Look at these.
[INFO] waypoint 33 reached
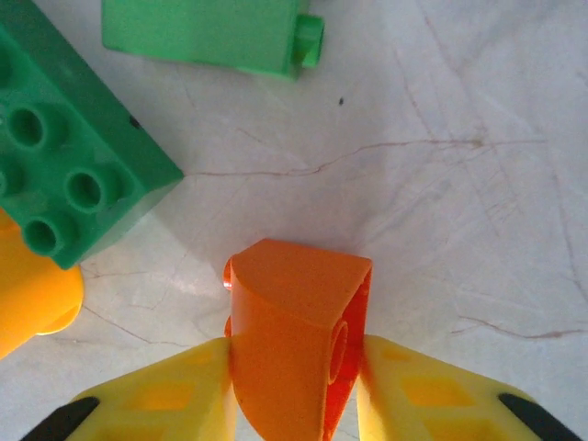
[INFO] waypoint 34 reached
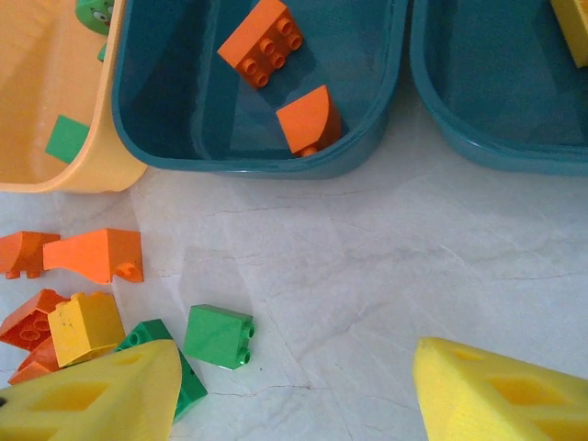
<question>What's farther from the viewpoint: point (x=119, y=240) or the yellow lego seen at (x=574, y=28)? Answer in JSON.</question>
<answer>{"result": "point (x=119, y=240)"}</answer>
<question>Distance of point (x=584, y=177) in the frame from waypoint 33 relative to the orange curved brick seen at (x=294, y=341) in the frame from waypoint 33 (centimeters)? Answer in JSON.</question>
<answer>{"result_cm": 7.3}</answer>
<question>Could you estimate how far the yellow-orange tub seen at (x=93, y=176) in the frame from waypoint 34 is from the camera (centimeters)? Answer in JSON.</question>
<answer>{"result_cm": 23.5}</answer>
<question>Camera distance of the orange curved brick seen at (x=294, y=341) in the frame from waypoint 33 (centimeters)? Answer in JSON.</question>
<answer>{"result_cm": 6.8}</answer>
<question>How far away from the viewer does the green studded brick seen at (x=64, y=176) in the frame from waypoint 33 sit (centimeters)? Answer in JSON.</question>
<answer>{"result_cm": 7.5}</answer>
